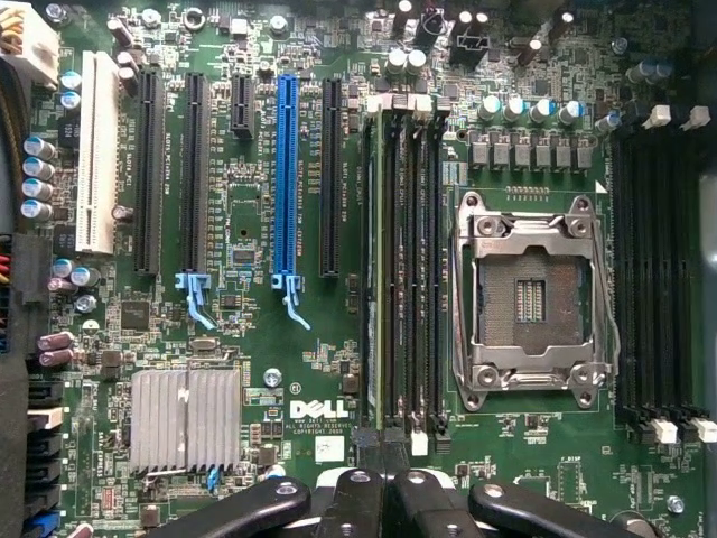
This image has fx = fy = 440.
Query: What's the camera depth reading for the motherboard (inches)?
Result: about 8in
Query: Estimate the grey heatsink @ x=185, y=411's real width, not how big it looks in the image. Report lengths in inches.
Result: about 2in
